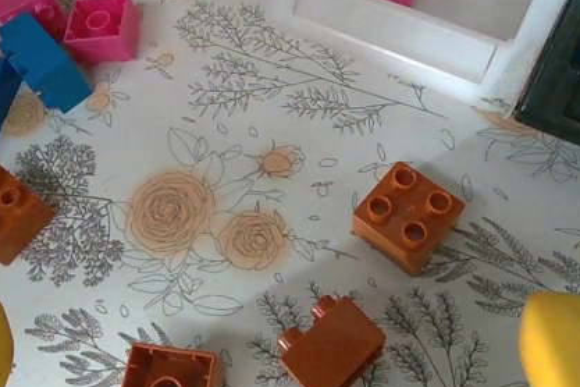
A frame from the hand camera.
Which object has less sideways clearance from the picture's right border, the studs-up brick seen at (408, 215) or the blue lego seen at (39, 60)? the studs-up brick
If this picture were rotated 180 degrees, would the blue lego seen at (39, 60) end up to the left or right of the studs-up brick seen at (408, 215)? right
